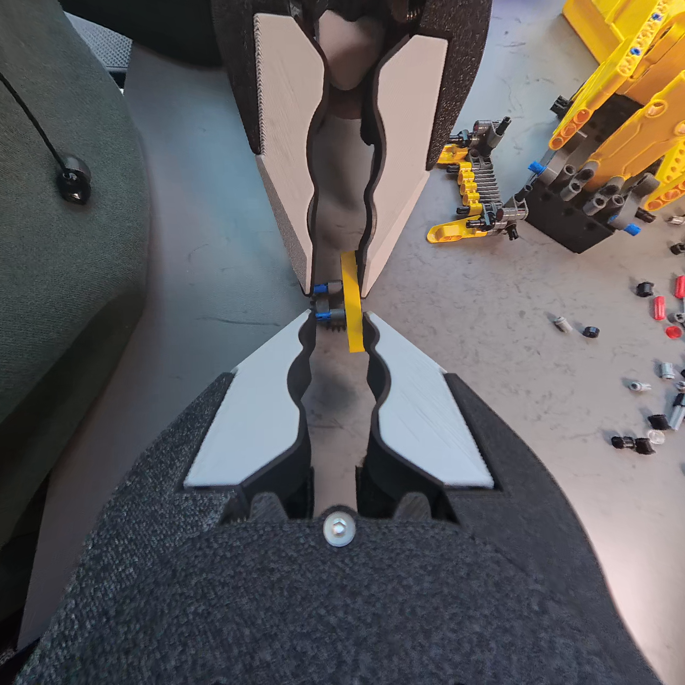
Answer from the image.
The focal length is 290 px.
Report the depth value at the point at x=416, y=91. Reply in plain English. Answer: The point at x=416, y=91 appears at a camera distance of 0.109 m.
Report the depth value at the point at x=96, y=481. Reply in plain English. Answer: The point at x=96, y=481 appears at a camera distance of 0.140 m.
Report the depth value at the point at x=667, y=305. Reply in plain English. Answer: The point at x=667, y=305 appears at a camera distance of 0.193 m.
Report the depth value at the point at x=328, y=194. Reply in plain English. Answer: The point at x=328, y=194 appears at a camera distance of 0.188 m.
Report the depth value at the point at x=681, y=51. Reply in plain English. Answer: The point at x=681, y=51 appears at a camera distance of 0.160 m.
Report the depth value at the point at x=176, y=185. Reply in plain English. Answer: The point at x=176, y=185 appears at a camera distance of 0.179 m.
